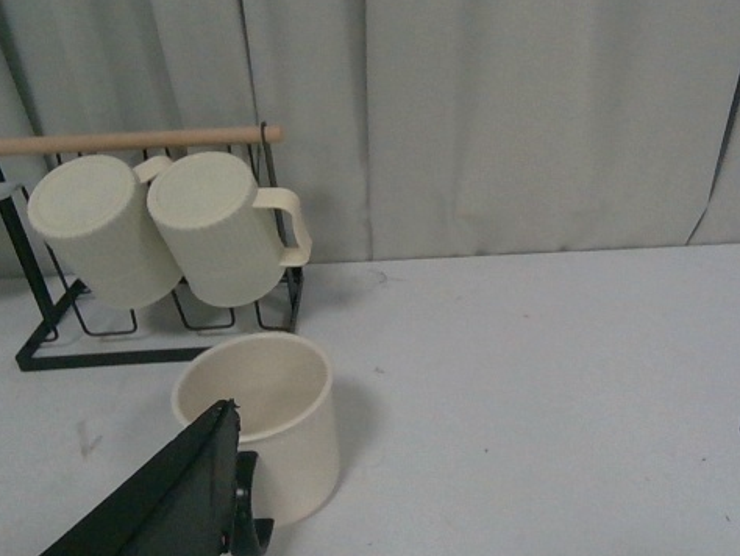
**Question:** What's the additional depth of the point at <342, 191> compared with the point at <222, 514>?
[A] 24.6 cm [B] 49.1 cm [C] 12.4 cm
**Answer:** [B] 49.1 cm

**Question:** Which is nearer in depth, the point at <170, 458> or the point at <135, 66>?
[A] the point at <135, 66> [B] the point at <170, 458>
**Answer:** [B] the point at <170, 458>

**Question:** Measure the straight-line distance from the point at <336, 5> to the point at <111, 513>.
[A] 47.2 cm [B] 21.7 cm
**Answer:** [A] 47.2 cm

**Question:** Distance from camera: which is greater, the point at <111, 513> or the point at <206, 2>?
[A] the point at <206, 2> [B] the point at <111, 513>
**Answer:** [A] the point at <206, 2>

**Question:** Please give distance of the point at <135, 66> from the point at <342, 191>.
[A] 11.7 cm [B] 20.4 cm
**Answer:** [B] 20.4 cm

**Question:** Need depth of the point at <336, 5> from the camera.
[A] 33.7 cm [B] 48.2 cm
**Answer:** [B] 48.2 cm

